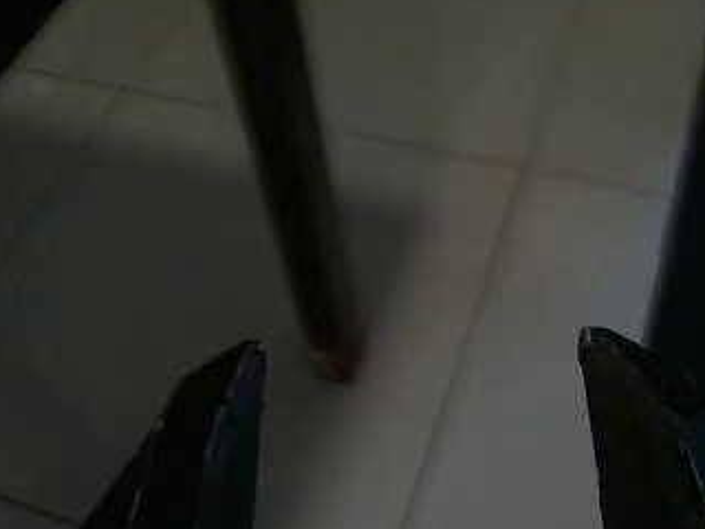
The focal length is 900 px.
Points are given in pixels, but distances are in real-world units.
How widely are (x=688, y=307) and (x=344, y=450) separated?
372 mm

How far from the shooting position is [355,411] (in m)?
0.874

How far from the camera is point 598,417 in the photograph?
0.109 meters

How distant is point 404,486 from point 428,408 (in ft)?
0.263

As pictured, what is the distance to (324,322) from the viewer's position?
0.786 m

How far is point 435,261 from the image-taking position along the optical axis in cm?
96.7

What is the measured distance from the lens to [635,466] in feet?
0.297

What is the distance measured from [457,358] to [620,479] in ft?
2.648

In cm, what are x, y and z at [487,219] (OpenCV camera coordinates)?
(15.0, -5.1, 99.1)

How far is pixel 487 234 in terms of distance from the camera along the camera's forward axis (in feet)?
3.210

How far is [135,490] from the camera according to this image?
0.084 meters

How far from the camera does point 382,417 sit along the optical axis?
868mm

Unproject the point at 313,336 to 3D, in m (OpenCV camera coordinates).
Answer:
(-0.034, 0.064, 0.812)

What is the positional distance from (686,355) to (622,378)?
82.3 cm

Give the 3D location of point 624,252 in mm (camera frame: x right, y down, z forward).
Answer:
(287, -13, 945)

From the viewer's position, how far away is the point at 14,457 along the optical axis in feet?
2.872

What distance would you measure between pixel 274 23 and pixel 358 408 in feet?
1.456
